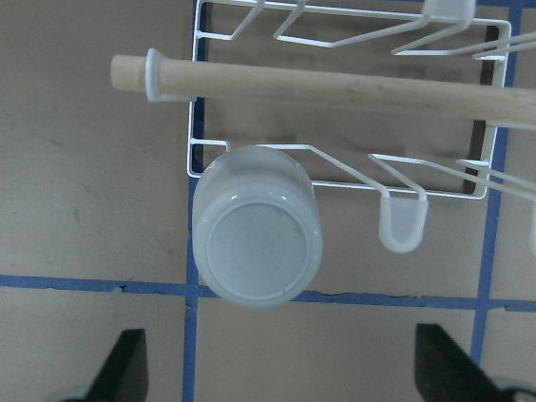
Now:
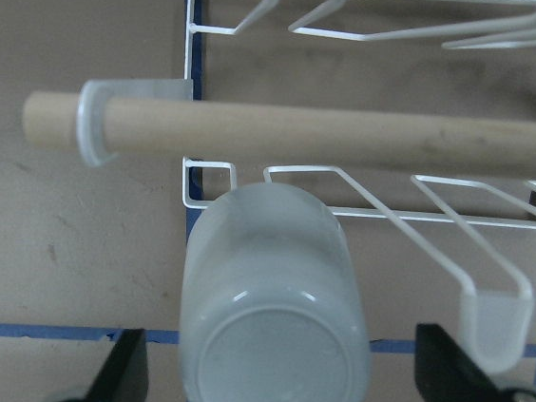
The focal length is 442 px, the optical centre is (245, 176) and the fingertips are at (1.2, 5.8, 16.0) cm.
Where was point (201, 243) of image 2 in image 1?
[207, 178]
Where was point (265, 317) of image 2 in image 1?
[252, 208]
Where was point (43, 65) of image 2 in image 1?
[78, 58]
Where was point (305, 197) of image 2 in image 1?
[282, 155]
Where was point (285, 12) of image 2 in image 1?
[270, 24]
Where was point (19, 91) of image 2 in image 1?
[57, 81]
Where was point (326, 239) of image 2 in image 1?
[296, 175]
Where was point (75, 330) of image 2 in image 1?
[92, 282]
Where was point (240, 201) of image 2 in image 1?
[235, 155]
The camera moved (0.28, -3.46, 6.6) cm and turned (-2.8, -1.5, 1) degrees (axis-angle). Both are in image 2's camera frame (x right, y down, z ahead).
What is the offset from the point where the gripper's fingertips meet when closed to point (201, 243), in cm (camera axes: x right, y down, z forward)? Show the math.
Match in image 1: (207, 178)
Lens distortion: small
With the camera's turn undone = (207, 178) rotated by (2.8, 1.5, -1) degrees = (218, 157)
Parallax in y = 157 − 243 = -86 px
Pixels from centre = 157 − 176 = -19 px
Depth = (focal length × move down − pixels from centre × move ahead) ÷ parallax = (442 × (-3.46) − (-19) × 6.6) ÷ (-86) = (-1529.32 − (-125.4)) ÷ (-86) = -1403.92 ÷ (-86) = 16.3 cm
Right of the camera = (x − centre x) × depth ÷ focal length = (201 − 245) × 16.3 ÷ 442 = -1.6 cm
Down from the camera = (y − centre y) × depth ÷ focal length = (243 − 176) × 16.3 ÷ 442 = 2.5 cm
Offset = (right, down, depth) − fingertips = (-1.6, 2.5, 16.3) − (1.2, 5.8, 16.0) = (-2.8, -3.3, 0.3) cm
Between the fingers? no
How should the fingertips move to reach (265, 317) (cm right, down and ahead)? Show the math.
Match in image 1: (252, 208)
Lens distortion: small
With the camera's turn undone = (252, 208) rotated by (2.8, 1.5, -1) degrees = (264, 186)
Parallax in y = 186 − 317 = -131 px
Pixels from centre = 186 − 176 = 10 px
Depth = (focal length × move down − pixels from centre × move ahead) ÷ parallax = (442 × (-3.46) − 10 × 6.6) ÷ (-131) = (-1529.32 − 66) ÷ (-131) = -1595.32 ÷ (-131) = 12.2 cm
Right of the camera = (x − centre x) × depth ÷ focal length = (265 − 245) × 12.2 ÷ 442 = 0.6 cm
Down from the camera = (y − centre y) × depth ÷ focal length = (317 − 176) × 12.2 ÷ 442 = 3.9 cm
Offset = (right, down, depth) − fingertips = (0.6, 3.9, 12.2) − (1.2, 5.8, 16.0) = (-0.6, -1.9, -3.8) cm
Between the fingers? no
